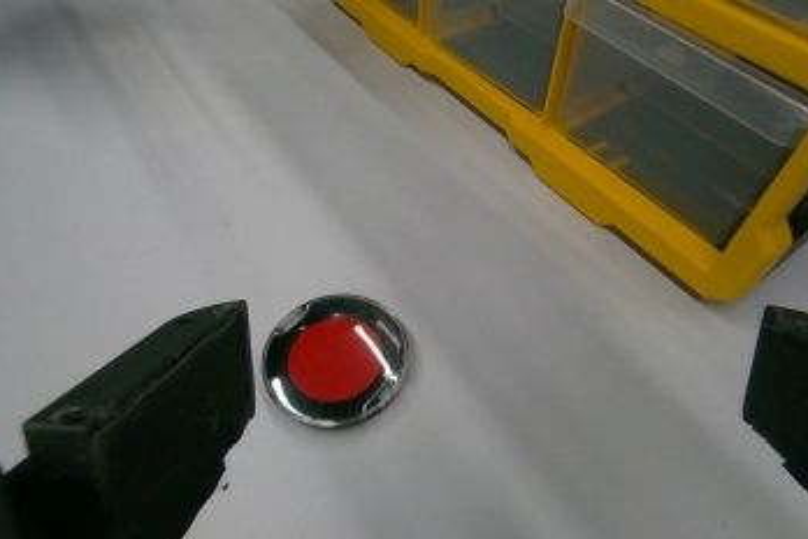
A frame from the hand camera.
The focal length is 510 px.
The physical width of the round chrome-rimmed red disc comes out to six centimetres.
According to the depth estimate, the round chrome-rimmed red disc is twenty-two centimetres from the camera.
